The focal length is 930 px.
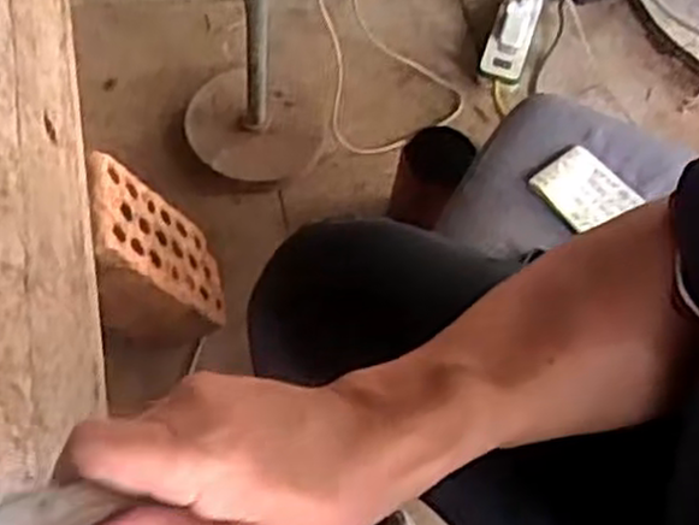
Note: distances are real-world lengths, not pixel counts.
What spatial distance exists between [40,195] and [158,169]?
0.586 m

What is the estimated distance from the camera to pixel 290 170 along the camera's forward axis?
43.25 inches

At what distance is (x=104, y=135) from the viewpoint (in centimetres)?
110.8

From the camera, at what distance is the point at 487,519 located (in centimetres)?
55.2

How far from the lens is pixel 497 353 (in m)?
0.414

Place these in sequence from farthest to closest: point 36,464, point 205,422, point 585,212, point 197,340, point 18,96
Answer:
1. point 197,340
2. point 585,212
3. point 18,96
4. point 36,464
5. point 205,422

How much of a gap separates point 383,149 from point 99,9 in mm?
416

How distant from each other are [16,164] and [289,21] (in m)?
0.772

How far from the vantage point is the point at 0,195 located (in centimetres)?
48.2

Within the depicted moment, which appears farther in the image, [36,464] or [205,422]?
[36,464]

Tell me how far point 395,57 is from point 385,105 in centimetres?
7.5

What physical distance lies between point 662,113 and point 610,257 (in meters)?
0.822

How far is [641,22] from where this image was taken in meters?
1.247

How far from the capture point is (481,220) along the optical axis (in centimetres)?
84.3

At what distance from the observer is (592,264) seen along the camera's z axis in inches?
17.55

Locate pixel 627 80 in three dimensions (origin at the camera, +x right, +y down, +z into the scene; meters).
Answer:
(0.367, -0.241, 1.220)

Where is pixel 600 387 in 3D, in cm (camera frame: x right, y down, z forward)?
(11.6, 5.7, 42.9)

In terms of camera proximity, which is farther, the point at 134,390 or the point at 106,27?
the point at 106,27

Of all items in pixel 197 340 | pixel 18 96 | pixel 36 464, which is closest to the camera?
pixel 36 464

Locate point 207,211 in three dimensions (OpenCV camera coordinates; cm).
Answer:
(-16.6, -6.0, 108.4)

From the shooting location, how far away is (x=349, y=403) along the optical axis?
39.2 centimetres

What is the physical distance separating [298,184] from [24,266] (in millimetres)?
635
